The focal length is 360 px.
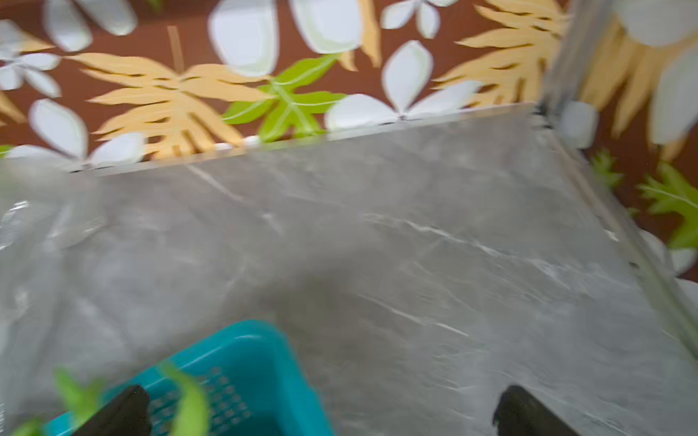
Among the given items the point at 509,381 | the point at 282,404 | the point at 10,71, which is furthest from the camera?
the point at 10,71

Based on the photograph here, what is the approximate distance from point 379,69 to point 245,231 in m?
0.275

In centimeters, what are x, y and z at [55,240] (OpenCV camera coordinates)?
(-38.5, 2.7, 43.7)

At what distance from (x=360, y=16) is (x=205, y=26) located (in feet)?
0.623

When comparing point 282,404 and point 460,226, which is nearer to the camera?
point 282,404

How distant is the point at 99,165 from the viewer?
0.540 metres

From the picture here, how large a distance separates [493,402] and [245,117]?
445 millimetres

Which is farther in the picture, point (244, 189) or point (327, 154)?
point (327, 154)

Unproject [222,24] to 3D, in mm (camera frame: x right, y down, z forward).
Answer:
(-155, -220, 412)

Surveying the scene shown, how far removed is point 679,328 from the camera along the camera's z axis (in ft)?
1.159

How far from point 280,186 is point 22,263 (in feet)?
1.106

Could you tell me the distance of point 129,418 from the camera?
0.083 metres

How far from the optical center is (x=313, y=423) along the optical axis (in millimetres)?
217

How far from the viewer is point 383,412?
316 mm

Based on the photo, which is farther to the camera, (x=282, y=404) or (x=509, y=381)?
(x=509, y=381)

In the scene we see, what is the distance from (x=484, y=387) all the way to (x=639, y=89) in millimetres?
368

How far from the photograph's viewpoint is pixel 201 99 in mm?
483

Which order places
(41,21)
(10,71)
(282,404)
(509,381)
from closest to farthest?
1. (282,404)
2. (509,381)
3. (41,21)
4. (10,71)

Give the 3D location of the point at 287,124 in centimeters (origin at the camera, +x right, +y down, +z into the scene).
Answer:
(-9.6, -13.5, 53.6)

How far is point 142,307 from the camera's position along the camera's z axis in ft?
1.248

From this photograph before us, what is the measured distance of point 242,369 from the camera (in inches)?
10.43

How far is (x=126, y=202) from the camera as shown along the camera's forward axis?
1.544ft

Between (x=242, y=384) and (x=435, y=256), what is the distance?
0.233m
